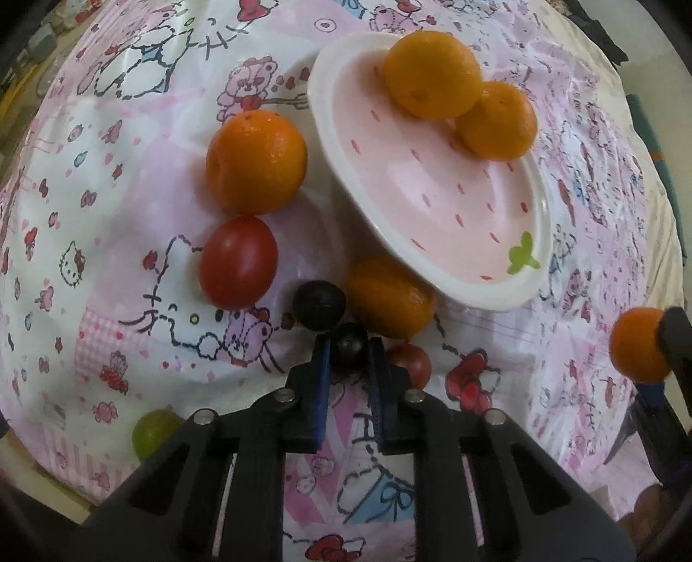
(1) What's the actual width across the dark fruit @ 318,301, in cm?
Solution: 2.3 centimetres or so.
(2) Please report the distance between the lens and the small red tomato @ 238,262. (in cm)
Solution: That's 9.3 centimetres.
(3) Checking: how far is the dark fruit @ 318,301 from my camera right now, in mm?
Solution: The dark fruit @ 318,301 sits about 113 millimetres away.
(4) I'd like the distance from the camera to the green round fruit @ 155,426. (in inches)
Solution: I'd say 3.0 inches.
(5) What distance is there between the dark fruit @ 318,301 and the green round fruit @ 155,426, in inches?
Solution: That's roughly 3.6 inches.
